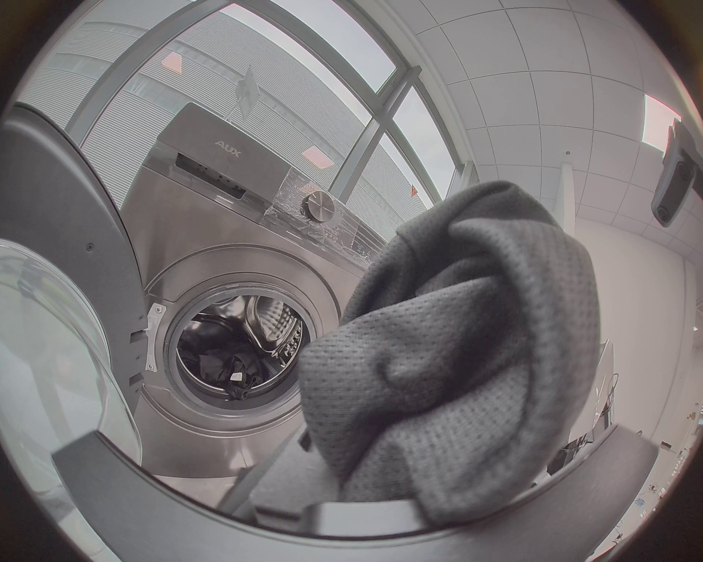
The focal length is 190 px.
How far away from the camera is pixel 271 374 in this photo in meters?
0.542

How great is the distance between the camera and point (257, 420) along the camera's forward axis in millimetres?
378

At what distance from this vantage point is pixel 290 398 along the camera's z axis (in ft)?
1.388

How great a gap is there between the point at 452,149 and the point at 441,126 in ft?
1.298

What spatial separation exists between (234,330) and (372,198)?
131.7cm

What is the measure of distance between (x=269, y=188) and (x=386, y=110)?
5.021 feet

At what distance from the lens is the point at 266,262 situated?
32.1cm

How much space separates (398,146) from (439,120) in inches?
35.92

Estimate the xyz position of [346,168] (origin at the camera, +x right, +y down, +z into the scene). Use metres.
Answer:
(-0.032, -0.747, 1.156)

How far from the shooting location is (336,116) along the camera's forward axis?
1.079 meters

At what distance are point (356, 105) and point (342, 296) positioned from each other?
1.534 m

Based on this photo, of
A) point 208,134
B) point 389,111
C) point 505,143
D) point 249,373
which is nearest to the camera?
point 208,134

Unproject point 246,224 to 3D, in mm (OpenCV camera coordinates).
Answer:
(-170, -91, 276)

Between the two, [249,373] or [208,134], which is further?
[249,373]

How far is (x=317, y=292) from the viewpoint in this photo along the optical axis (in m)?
0.404

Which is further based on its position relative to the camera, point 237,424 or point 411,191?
point 411,191

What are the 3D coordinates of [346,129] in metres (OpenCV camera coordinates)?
(-0.040, -1.100, 1.156)

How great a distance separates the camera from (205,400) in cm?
29.7

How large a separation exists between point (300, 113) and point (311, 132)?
143mm

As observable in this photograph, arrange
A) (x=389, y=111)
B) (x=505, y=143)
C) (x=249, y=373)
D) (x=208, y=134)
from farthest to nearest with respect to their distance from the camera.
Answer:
1. (x=505, y=143)
2. (x=389, y=111)
3. (x=249, y=373)
4. (x=208, y=134)

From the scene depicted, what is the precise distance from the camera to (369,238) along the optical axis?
17.64 inches

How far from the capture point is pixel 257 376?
0.456m

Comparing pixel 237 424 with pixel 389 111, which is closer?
pixel 237 424
